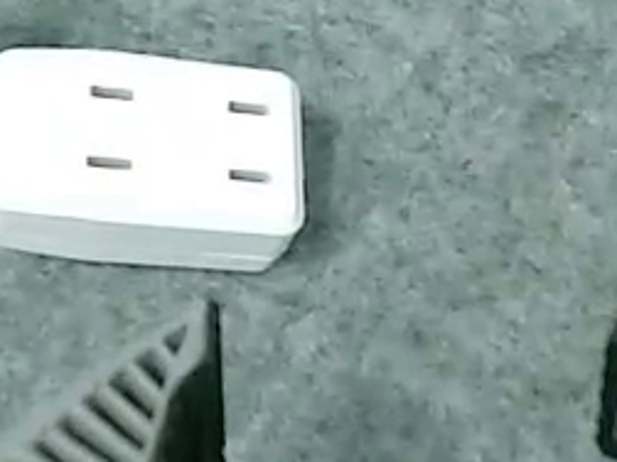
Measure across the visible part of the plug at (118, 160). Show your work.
Real span ≈ 3.5 cm
Opposite edges: (112, 262), (125, 54)
Span in pixels = √((125 − 112)² + (262 − 54)²) = 208 px
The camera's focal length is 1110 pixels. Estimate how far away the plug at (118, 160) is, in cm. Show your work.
Depth = focal length × real span ÷ span in pixels = 1110 × 3.5 ÷ 208 = 18.7 cm
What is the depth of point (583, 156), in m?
0.21
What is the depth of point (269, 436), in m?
0.18
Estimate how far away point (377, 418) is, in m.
0.18
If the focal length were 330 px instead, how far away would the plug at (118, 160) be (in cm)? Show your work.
Depth = focal length × real span ÷ span in pixels = 330 × 3.5 ÷ 208 = 5.6 cm
